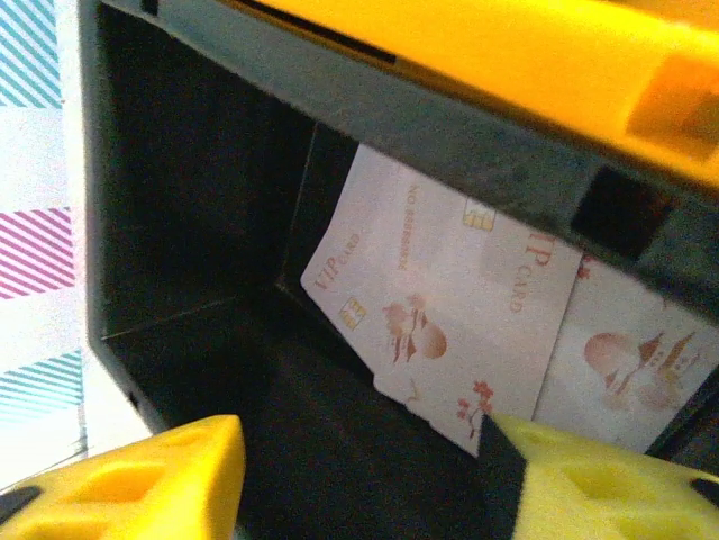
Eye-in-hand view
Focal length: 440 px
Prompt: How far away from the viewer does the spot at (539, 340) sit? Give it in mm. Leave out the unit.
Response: 122

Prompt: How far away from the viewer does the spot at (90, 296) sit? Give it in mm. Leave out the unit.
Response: 139

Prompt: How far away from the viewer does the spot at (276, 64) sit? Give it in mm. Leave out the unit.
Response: 64

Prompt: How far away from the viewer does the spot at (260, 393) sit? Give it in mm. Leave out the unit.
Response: 144

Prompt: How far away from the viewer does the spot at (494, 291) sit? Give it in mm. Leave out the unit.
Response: 126

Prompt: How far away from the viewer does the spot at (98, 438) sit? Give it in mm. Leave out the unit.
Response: 473

